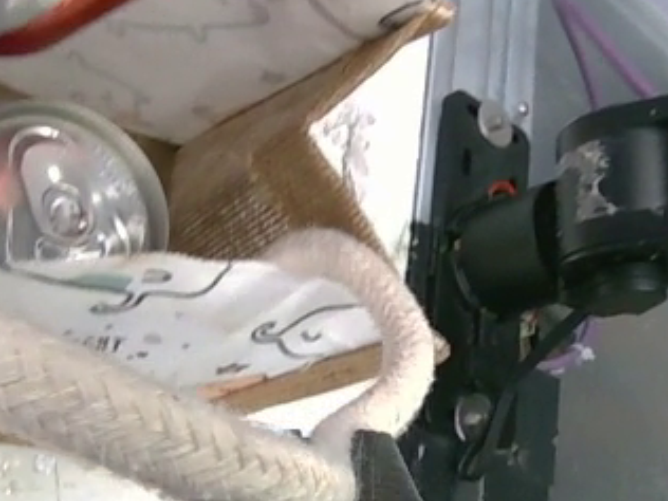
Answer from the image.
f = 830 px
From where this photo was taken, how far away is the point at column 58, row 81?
313 mm
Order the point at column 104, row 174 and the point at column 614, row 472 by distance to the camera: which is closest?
the point at column 104, row 174
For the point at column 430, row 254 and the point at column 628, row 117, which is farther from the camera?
the point at column 430, row 254
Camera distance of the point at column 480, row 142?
490 mm
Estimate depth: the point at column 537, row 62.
558 mm
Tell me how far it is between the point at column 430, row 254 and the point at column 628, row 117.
129 mm
